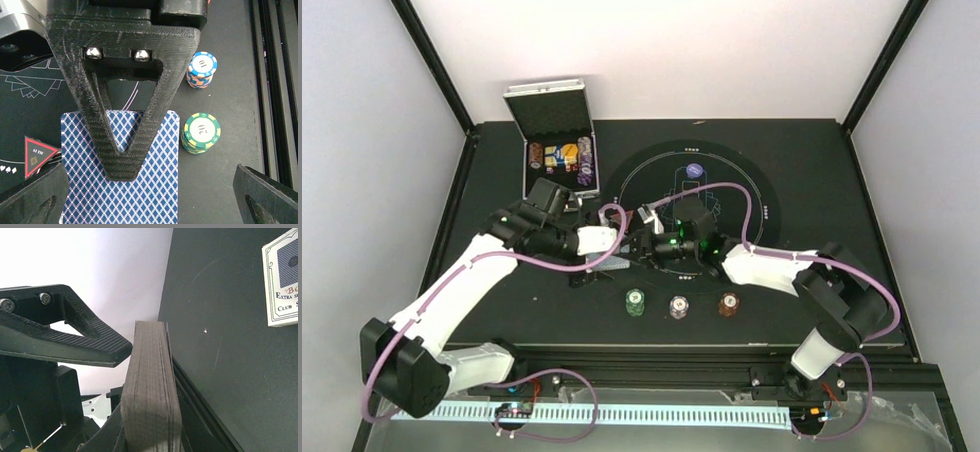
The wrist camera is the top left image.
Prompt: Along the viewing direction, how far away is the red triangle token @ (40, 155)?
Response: 28 centimetres

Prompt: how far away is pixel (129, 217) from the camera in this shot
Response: 10 centimetres

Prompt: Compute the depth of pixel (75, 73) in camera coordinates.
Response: 8 centimetres

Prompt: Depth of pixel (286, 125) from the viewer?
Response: 26 centimetres

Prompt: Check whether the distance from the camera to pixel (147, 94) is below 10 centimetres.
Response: no

